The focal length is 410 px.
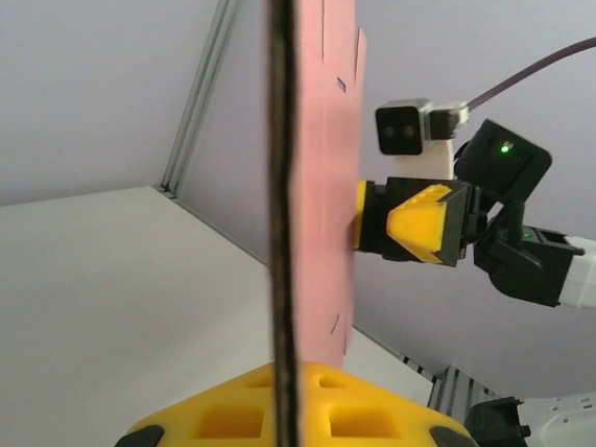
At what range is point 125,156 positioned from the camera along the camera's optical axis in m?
0.839

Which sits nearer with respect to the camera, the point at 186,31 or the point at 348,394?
the point at 348,394

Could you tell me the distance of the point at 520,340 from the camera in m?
0.713

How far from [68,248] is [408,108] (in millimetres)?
546

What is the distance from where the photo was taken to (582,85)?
596 mm

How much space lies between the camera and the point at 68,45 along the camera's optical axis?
609 mm

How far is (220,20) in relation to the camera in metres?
0.827

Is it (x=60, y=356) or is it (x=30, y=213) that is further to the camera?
(x=30, y=213)

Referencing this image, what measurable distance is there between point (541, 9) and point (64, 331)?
0.784 metres

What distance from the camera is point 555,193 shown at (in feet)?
2.100

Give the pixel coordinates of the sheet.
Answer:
[320, 189]

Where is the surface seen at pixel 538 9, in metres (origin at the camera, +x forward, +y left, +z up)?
(0.602, -0.352, 0.313)

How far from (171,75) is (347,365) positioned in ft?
2.106

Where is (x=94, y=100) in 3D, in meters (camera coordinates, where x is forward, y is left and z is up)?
(0.700, 0.350, 0.210)

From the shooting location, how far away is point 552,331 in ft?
2.253

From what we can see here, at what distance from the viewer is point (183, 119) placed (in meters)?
0.918

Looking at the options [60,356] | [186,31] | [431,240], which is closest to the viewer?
[431,240]

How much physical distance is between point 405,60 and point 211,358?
568 mm
